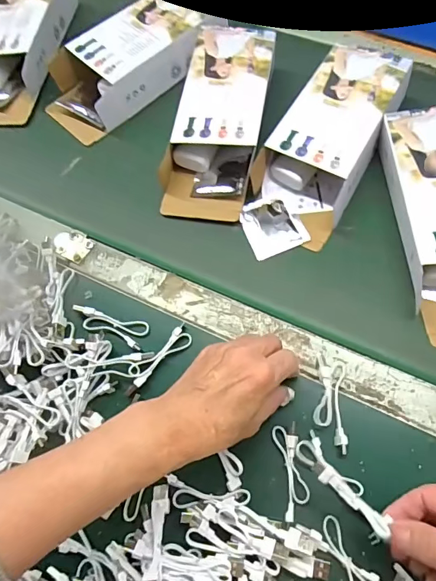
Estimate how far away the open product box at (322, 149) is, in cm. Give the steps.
Endpoints: (402, 56), (303, 246)
Physical size ~ 24.6 cm
Size in the image = sqrt((402 - 303)**2 + (246 - 56)**2) = 214 px
Focal length ~ 410 px
Depth = focal length * physical size / size in the image = 410 * 24.6 / 214 = 47.1 cm
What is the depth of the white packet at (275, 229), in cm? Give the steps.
Endpoints: (258, 198), (282, 252)
Physical size ~ 6.7 cm
Size in the image = sqrt((282 - 258)**2 + (252 - 198)**2) = 59 px
Depth = focal length * physical size / size in the image = 410 * 6.7 / 59 = 46.6 cm
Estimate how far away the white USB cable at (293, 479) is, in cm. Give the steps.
Endpoints: (277, 425), (292, 523)
Physical size ~ 8.4 cm
Size in the image = sqrt((292 - 277)**2 + (523 - 425)**2) = 99 px
Depth = focal length * physical size / size in the image = 410 * 8.4 / 99 = 34.8 cm
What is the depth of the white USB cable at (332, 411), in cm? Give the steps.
Endpoints: (338, 364), (342, 456)
Physical size ~ 8.3 cm
Size in the image = sqrt((342 - 338)**2 + (456 - 364)**2) = 92 px
Depth = focal length * physical size / size in the image = 410 * 8.3 / 92 = 37.0 cm
